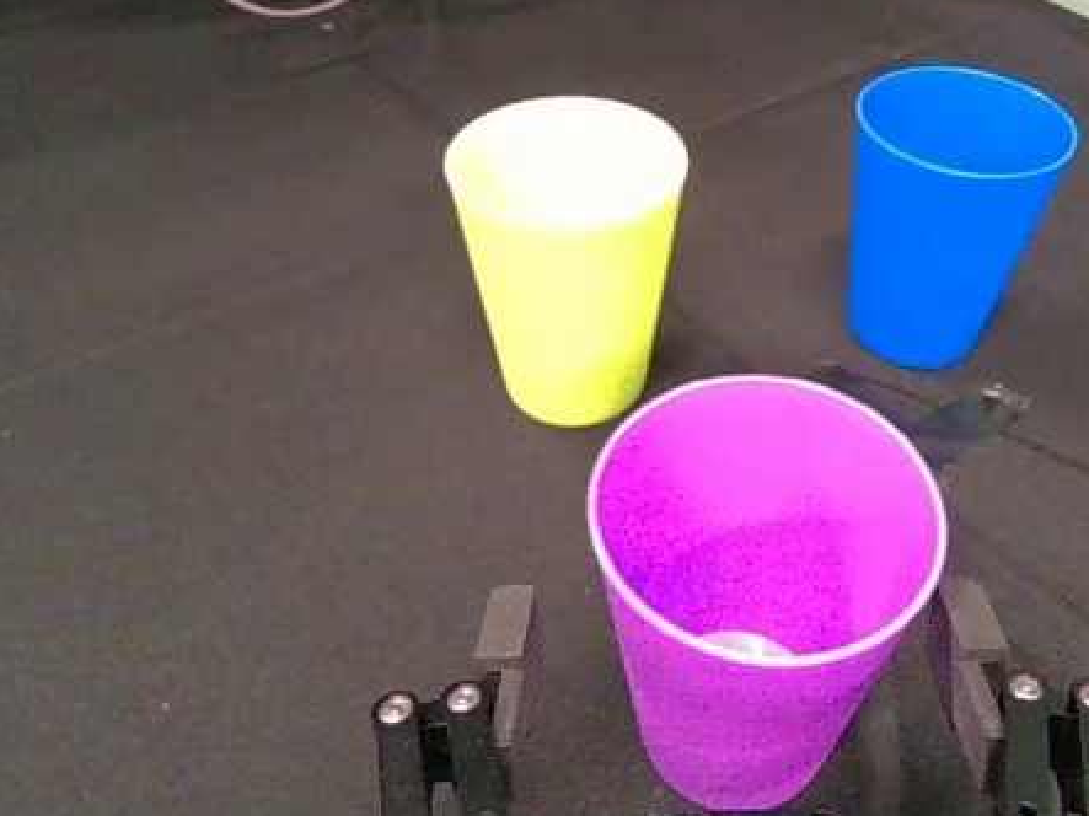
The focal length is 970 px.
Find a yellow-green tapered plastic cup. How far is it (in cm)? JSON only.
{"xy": [569, 185], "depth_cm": 28.5}
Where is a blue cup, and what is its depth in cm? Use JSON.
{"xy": [962, 148], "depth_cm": 31.8}
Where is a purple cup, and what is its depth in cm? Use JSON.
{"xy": [765, 522], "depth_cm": 21.7}
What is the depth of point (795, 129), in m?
0.43
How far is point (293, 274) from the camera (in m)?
0.34
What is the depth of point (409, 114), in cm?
42.9
